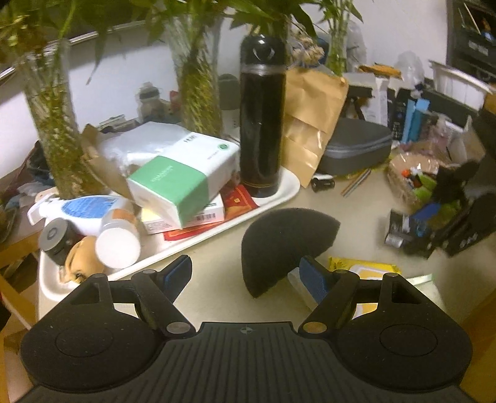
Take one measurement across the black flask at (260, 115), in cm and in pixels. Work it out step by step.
True size ~ 6.1 cm
Edges: (239, 115), (283, 116)
Apparent size = sqrt((283 - 239)**2 + (116 - 115)**2) = 44 px
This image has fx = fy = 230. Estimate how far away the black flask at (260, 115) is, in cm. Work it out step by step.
Depth = focal length * true size / apparent size = 230 * 6.1 / 44 = 31.9 cm
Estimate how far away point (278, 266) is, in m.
0.230
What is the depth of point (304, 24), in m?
0.425
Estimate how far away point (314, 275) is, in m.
0.115
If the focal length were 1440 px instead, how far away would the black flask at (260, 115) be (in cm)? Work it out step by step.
Depth = focal length * true size / apparent size = 1440 * 6.1 / 44 = 199.6 cm
